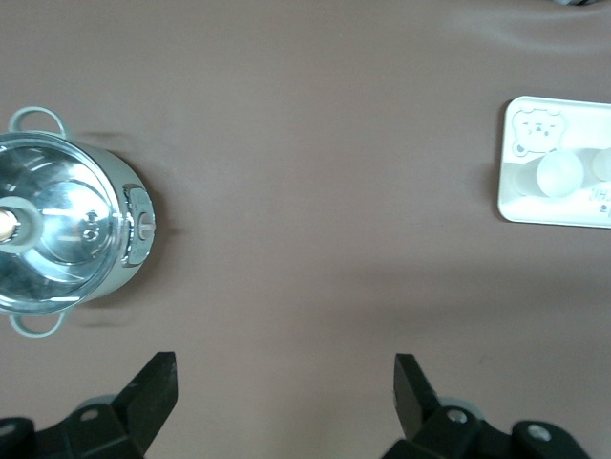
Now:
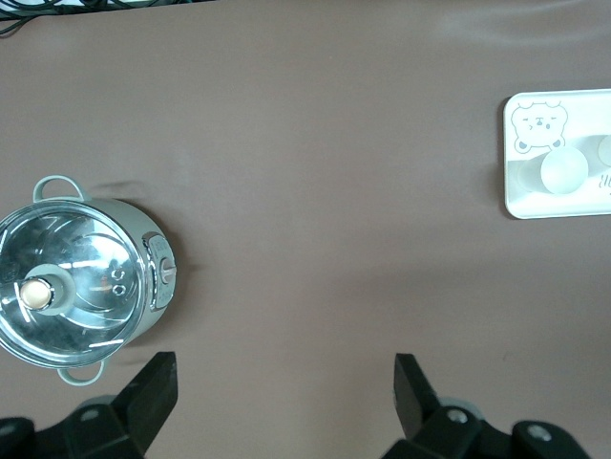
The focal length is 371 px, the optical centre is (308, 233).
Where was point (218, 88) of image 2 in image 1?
[222, 49]
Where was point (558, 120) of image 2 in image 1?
[557, 128]
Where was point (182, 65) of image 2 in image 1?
[188, 21]
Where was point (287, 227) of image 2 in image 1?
[277, 201]
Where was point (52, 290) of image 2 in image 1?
[17, 224]
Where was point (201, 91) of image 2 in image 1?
[205, 50]
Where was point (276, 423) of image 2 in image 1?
[240, 405]
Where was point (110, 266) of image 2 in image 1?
[84, 218]
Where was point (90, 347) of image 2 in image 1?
[50, 300]
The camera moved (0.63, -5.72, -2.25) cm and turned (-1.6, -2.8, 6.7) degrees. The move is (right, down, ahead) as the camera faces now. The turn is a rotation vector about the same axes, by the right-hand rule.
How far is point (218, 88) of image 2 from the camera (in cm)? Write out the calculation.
Same point in image 1: (222, 49)
Lens distortion: small
Corrected for the turn = (222, 49) rotated by (1.6, 2.8, -6.7) degrees = (218, 48)
Parallax in y = 48 - 88 = -40 px
Pixels from centre = 48 - 233 = -185 px
Depth = (focal length · move down - pixels from centre · move ahead) / parallax = (371 · (-5.72) - (-185) · (-2.25)) / (-40) = (-2122.12 - 416.25) / (-40) = -2538.37 / (-40) = 63.5 cm
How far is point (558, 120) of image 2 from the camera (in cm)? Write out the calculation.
Same point in image 1: (557, 128)
Lens distortion: small
Corrected for the turn = (557, 128) rotated by (1.6, 2.8, -6.7) degrees = (571, 82)
Parallax in y = 82 - 120 = -38 px
Pixels from centre = 82 - 233 = -151 px
Depth = (focal length · move down - pixels from centre · move ahead) / parallax = (371 · (-5.72) - (-151) · (-2.25)) / (-38) = (-2122.12 - 339.75) / (-38) = -2461.87 / (-38) = 64.8 cm
